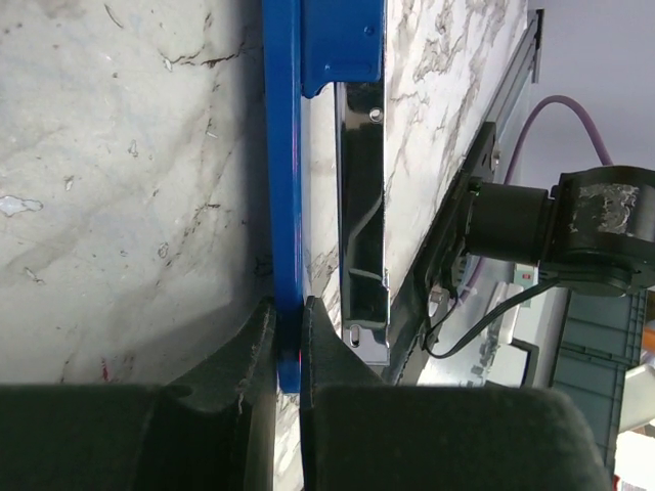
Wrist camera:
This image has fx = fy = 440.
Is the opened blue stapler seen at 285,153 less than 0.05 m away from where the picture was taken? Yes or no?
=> No.
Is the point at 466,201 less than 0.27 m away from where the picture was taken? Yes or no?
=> No.
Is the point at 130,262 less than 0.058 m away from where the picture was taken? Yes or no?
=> No.
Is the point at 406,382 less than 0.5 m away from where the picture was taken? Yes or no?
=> Yes.
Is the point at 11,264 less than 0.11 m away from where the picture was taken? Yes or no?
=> Yes.
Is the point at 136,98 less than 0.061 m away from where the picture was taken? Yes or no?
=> No.
